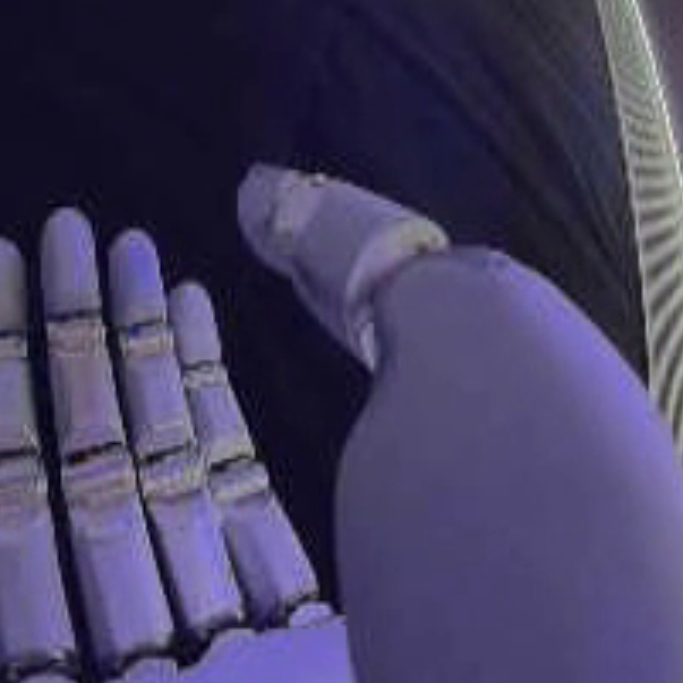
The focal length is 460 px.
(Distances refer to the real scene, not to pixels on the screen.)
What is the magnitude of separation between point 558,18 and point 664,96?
0.549 meters

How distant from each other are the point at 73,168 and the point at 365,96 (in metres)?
0.542

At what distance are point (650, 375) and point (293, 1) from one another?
1.207 m

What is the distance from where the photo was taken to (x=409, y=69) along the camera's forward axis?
0.927m

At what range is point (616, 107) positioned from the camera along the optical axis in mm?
1653

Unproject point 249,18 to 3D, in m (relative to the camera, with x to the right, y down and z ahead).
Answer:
(-0.160, -0.458, 0.726)

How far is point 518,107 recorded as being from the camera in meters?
1.152

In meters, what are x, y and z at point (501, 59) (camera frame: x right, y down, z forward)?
(0.451, -0.641, 1.164)

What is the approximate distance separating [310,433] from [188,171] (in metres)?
0.348

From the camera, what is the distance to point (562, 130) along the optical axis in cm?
128.2

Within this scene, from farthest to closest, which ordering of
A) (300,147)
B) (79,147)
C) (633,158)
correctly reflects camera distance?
1. (633,158)
2. (300,147)
3. (79,147)

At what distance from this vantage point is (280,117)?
72.4 centimetres

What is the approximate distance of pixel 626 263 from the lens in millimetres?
1343

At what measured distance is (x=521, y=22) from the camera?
1.308m

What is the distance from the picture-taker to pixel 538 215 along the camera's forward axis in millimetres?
1085

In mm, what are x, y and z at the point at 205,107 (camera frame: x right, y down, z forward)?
(-208, -290, 653)

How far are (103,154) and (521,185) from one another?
3.060 feet

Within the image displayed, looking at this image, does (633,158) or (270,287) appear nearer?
(270,287)

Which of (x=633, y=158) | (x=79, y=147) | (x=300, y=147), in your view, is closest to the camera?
(x=79, y=147)

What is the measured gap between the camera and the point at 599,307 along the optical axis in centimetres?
116.4

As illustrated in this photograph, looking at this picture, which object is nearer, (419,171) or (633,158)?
(419,171)

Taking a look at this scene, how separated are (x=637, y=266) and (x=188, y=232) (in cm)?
145.8

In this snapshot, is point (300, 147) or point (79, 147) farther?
point (300, 147)
